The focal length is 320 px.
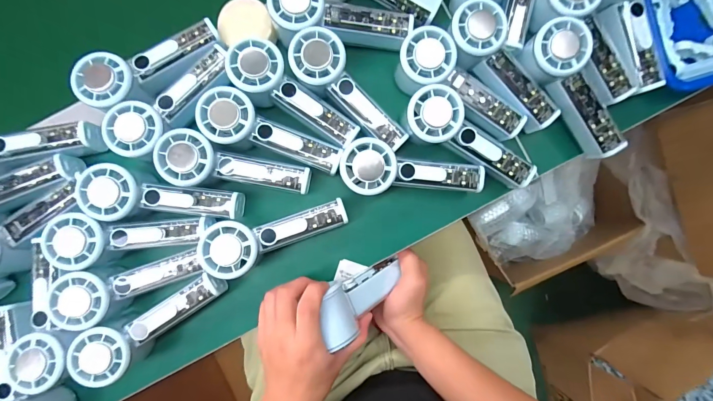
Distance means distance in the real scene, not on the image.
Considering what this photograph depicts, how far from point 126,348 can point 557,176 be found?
0.790 m

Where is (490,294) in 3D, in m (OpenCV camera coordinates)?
(0.201, 0.141, 0.476)

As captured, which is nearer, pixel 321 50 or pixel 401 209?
pixel 321 50

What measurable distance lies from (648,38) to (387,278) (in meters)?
0.382

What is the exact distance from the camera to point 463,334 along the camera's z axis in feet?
1.499

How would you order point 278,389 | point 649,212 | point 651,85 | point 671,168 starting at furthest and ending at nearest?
point 649,212
point 671,168
point 651,85
point 278,389

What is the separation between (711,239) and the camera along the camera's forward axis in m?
0.586

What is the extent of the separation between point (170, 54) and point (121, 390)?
0.420 metres

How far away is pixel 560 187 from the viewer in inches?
27.40

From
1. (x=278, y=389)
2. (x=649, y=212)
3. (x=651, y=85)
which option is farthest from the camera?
(x=649, y=212)

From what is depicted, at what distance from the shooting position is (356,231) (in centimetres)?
37.1

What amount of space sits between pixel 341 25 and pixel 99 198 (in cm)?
30.7

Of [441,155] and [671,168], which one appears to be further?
[671,168]

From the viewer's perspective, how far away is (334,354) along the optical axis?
316 millimetres

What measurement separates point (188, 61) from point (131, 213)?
17.4 cm

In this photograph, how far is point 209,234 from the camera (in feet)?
1.054

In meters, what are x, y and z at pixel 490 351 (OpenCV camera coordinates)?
(0.184, 0.208, 0.437)

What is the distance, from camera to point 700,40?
1.233 ft

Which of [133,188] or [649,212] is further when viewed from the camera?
[649,212]

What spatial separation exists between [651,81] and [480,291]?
324mm

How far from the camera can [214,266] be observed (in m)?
0.318

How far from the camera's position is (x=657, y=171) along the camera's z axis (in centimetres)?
64.6

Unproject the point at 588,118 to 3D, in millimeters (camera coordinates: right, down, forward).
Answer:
(251, -89, 344)
